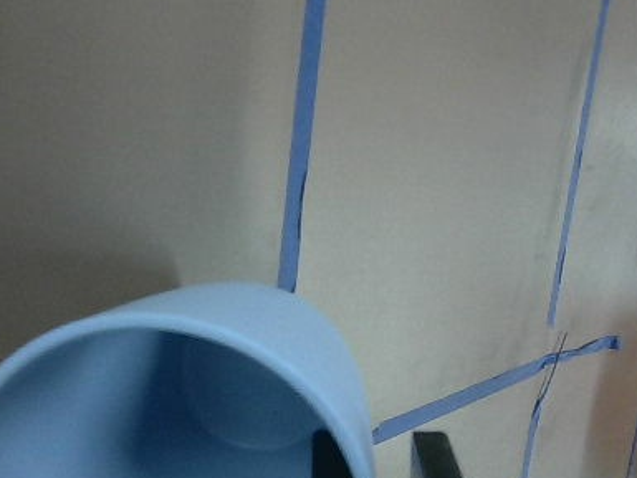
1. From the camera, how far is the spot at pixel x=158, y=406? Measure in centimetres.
approximately 21.7 centimetres
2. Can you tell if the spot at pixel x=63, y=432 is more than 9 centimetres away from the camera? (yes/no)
yes
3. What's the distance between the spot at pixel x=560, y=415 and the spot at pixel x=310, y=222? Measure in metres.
approximately 0.308 metres
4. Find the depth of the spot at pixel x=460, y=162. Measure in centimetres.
approximately 34.5 centimetres
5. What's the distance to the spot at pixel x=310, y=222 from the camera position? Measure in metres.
approximately 0.274 metres
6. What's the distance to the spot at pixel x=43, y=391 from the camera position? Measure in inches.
approximately 6.3 inches
